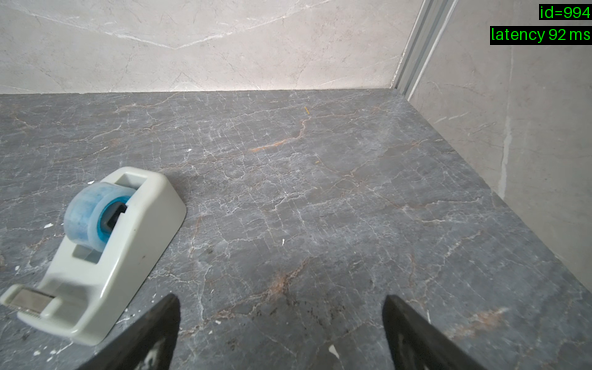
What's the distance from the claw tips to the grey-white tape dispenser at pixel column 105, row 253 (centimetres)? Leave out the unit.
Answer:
13.5
